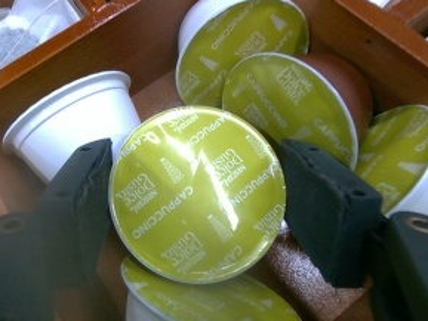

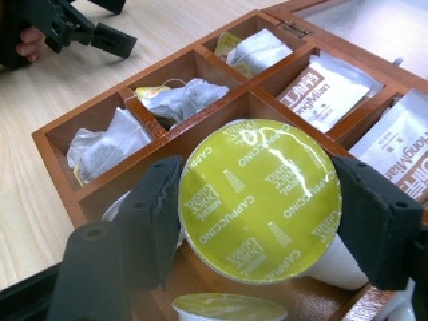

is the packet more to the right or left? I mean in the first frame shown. left
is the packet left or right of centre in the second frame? right
